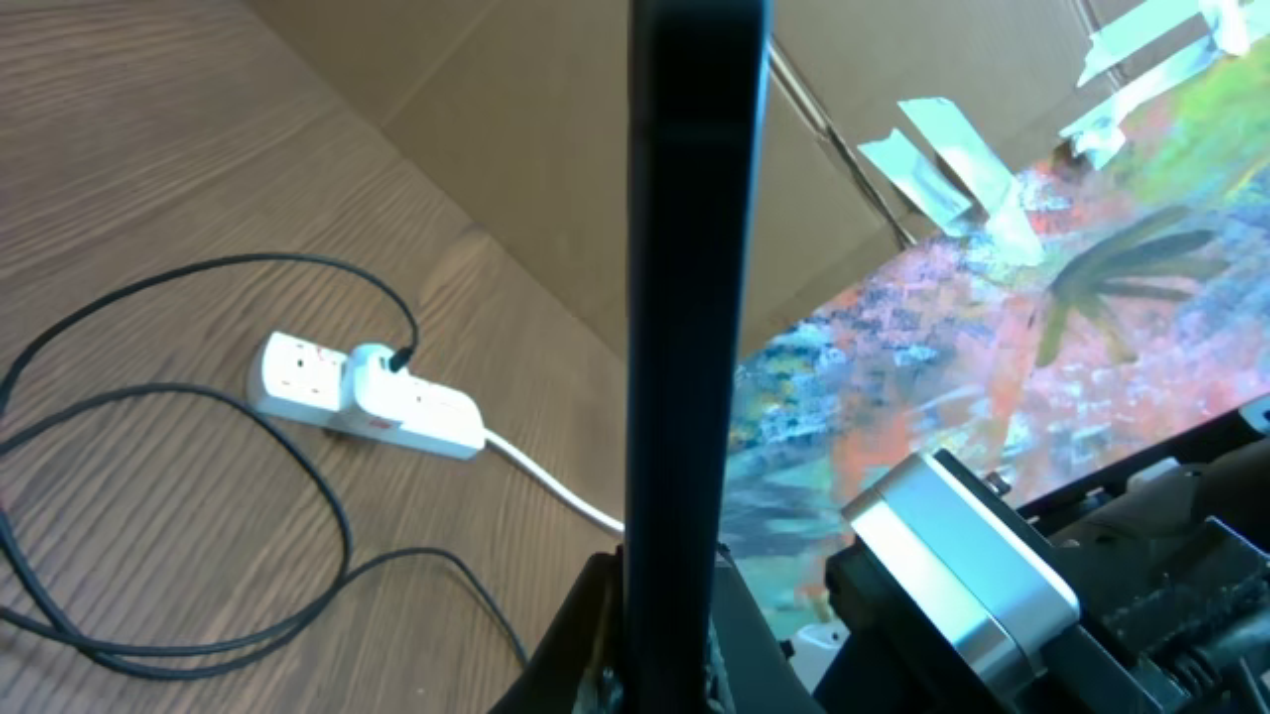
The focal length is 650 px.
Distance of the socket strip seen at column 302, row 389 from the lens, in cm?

The depth is 47.6 centimetres.

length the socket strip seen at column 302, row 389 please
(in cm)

About 20.8 centimetres.

